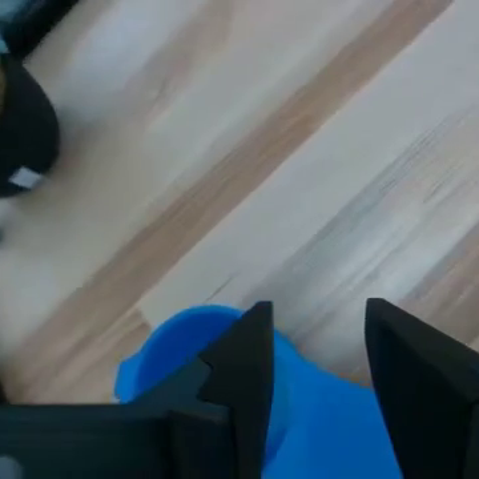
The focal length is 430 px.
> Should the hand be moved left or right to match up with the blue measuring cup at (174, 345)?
left
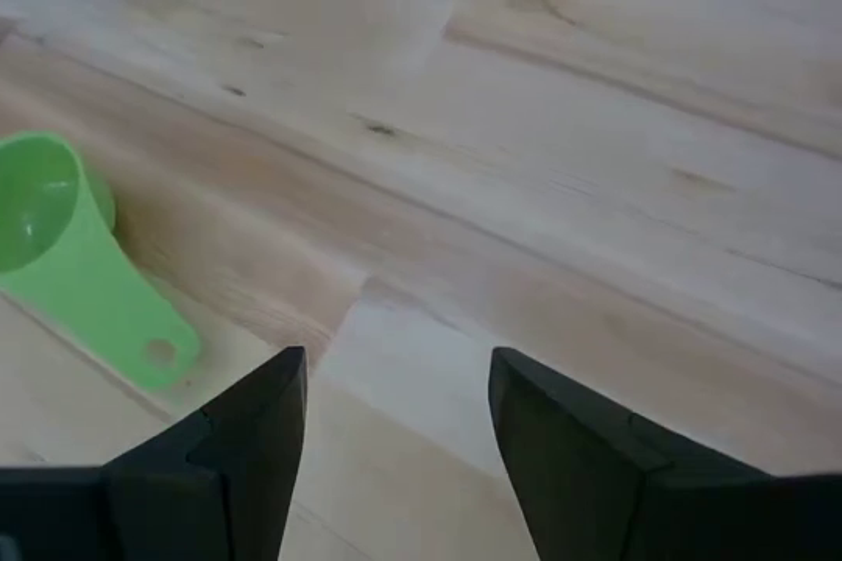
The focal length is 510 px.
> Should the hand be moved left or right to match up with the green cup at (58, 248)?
left
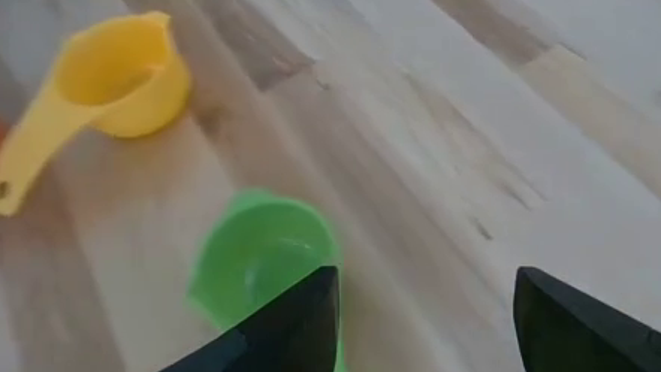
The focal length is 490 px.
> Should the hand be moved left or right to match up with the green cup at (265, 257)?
left
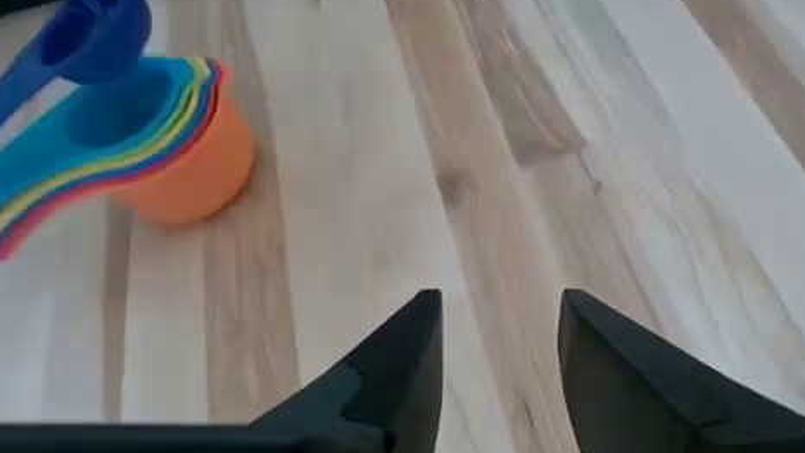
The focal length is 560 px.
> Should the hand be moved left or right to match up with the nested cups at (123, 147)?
left
